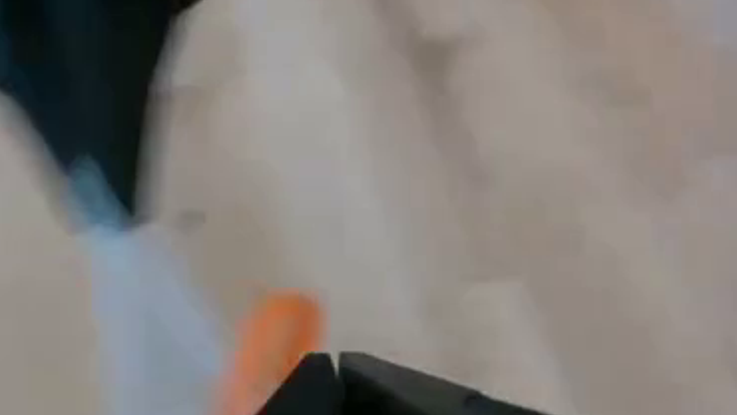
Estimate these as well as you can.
Between the point at [622, 148] and the orange strip, which is further from where the shot was taken? Answer in a sentence.
Between the orange strip and the point at [622, 148], the object deeper in the scene is the point at [622, 148].
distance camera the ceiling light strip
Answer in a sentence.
I don't see a ceiling light strip.
